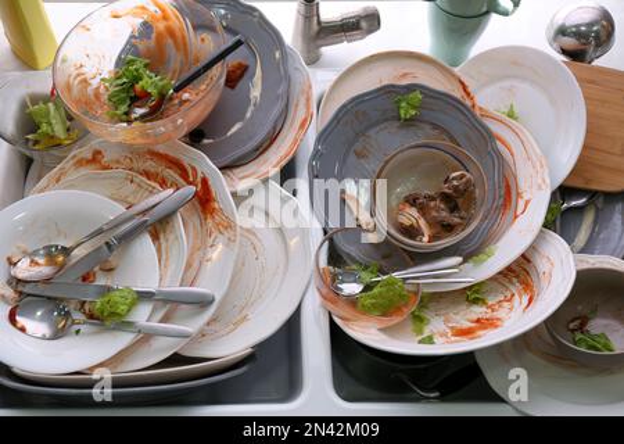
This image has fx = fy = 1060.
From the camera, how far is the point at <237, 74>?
129 centimetres from the camera.

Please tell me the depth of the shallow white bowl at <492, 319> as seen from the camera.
That's 118 centimetres.

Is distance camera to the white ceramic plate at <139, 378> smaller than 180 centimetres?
Yes.

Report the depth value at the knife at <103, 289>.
The camera is 114 centimetres from the knife at <103, 289>.

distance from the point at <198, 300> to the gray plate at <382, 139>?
31 centimetres or so.

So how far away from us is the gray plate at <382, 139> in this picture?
The camera is 127 centimetres from the gray plate at <382, 139>.

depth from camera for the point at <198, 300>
Looks like 113 centimetres.

